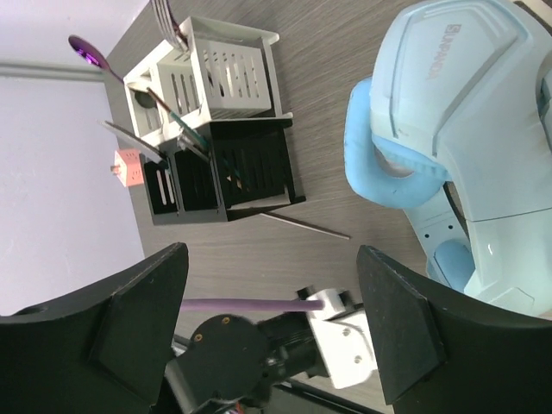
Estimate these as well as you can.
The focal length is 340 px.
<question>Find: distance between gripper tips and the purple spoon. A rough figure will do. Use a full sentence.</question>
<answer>The separation between the fingertips and the purple spoon measures 431 mm.</answer>
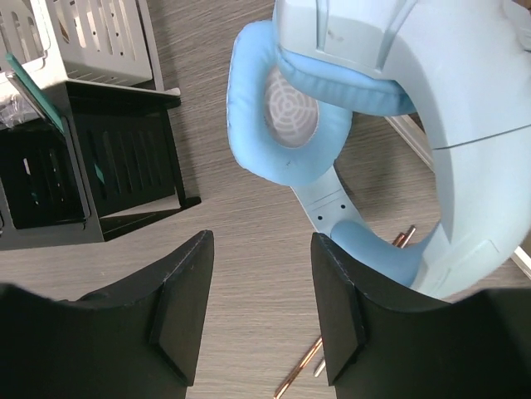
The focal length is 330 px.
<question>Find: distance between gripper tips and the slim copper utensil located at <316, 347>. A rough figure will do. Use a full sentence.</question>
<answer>The separation between the fingertips and the slim copper utensil located at <316, 347> measures 231 mm.</answer>
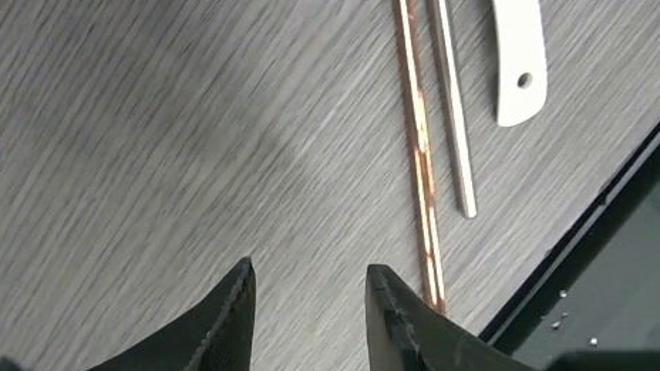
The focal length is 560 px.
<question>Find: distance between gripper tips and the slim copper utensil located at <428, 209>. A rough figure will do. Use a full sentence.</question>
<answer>The separation between the fingertips and the slim copper utensil located at <428, 209> measures 68 mm.</answer>
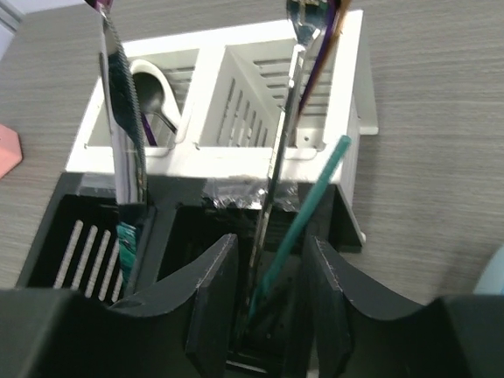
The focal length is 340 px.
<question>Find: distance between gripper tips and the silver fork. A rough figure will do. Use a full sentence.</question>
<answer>The separation between the fingertips and the silver fork measures 129 mm.</answer>
